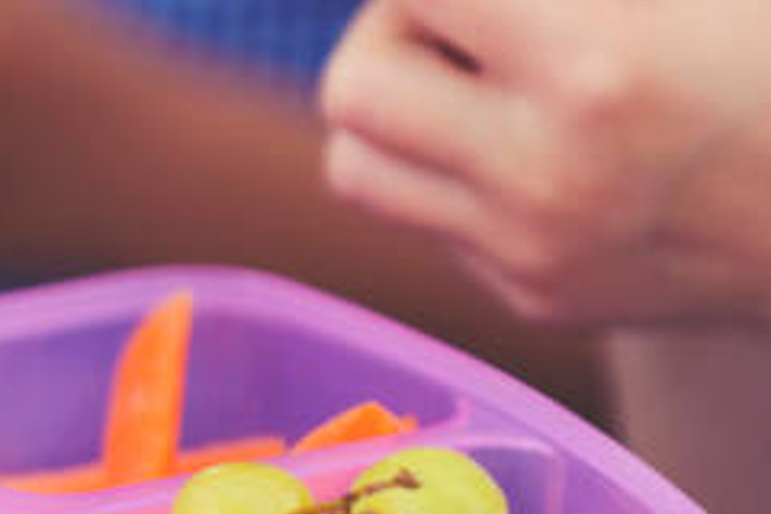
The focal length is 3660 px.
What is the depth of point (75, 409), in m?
0.57
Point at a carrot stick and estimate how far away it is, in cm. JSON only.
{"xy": [149, 393], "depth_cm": 54.6}
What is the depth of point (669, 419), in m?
0.76
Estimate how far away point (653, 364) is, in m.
0.76
